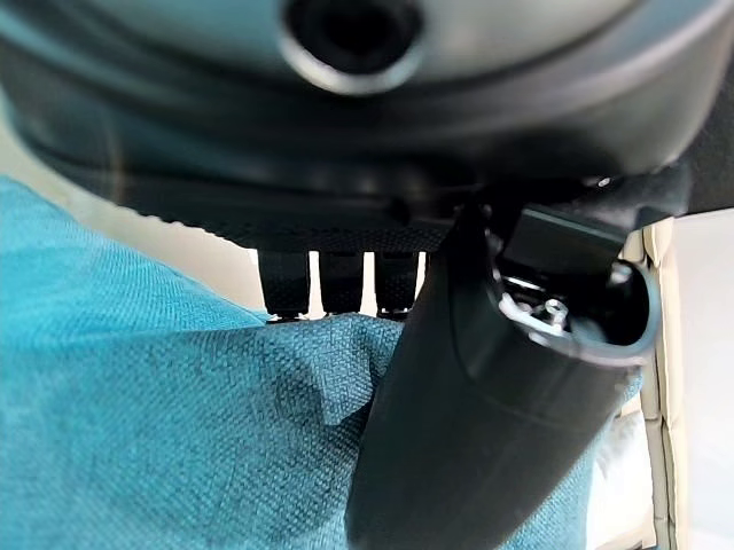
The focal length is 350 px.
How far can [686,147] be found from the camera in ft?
0.212

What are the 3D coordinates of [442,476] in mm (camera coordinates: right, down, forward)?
(14, 44, 81)

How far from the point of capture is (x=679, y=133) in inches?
2.39

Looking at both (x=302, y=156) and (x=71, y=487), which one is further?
(x=71, y=487)

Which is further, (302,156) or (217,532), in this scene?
(217,532)

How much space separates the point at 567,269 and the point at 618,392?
0.076 feet

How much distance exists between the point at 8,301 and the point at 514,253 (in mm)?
158

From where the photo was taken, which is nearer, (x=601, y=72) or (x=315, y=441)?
(x=601, y=72)

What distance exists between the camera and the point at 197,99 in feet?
0.179

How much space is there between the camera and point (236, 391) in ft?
0.284

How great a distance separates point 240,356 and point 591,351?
77mm

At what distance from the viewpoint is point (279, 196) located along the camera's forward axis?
0.067m

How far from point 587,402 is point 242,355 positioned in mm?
77

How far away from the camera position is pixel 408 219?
79mm

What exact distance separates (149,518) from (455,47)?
0.409 ft

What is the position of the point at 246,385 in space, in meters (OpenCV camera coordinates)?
(-0.034, 0.024, 0.086)

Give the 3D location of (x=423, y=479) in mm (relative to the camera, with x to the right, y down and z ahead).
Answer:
(10, 45, 83)

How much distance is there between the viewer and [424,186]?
6.7cm

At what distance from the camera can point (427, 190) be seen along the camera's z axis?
68mm

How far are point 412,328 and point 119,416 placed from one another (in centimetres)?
8.3

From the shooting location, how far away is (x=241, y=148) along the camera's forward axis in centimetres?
6.5
